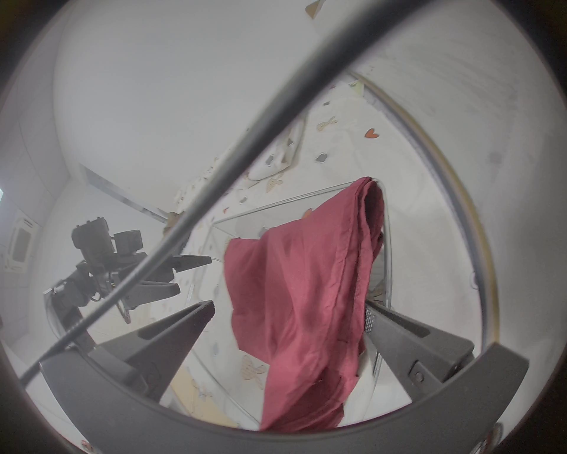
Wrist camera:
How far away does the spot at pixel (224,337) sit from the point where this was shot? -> About 34.6 cm.
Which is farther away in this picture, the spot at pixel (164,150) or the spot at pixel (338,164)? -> The spot at pixel (164,150) is farther.
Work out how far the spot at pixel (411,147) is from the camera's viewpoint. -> Depth: 23.0 cm.
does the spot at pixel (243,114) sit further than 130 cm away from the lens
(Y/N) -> N
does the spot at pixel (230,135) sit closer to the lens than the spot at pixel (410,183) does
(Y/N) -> N
